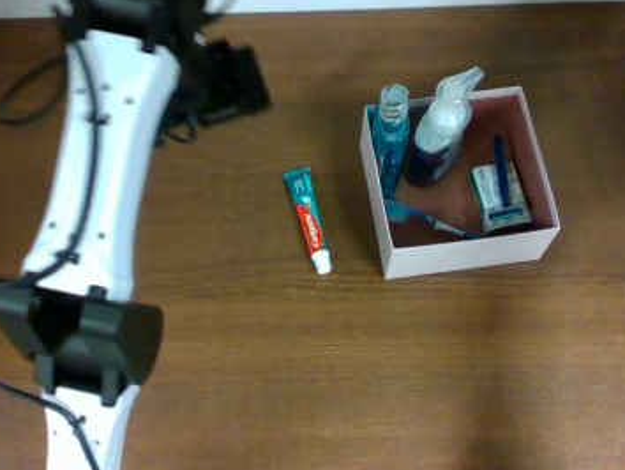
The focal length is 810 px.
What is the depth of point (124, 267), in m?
0.56
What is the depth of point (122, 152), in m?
0.54
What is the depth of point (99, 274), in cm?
53.1
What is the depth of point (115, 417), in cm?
62.3
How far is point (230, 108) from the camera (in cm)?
72.2
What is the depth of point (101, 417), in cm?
60.7
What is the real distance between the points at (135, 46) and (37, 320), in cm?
21.1
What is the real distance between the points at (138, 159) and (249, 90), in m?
0.20
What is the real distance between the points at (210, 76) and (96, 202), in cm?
21.0
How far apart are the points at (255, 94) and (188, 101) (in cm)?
7.5
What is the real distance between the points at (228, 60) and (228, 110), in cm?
4.5
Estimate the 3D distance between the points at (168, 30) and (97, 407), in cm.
28.0
